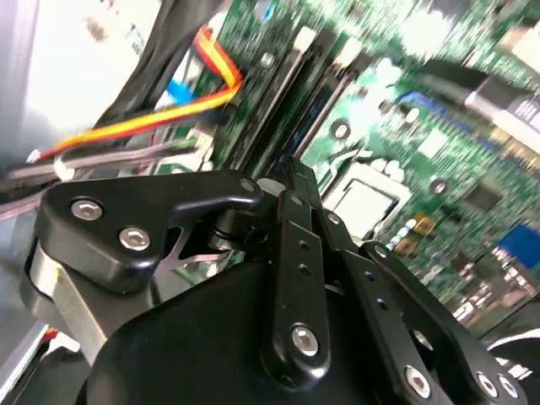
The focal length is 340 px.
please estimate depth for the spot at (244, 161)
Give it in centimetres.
about 18.5 cm
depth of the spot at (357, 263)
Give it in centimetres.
about 9.9 cm
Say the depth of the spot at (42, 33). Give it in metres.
about 0.176 m
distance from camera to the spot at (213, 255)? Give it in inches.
about 4.4 in
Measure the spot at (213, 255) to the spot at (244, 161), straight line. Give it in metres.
about 0.082 m
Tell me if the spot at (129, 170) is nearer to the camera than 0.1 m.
no
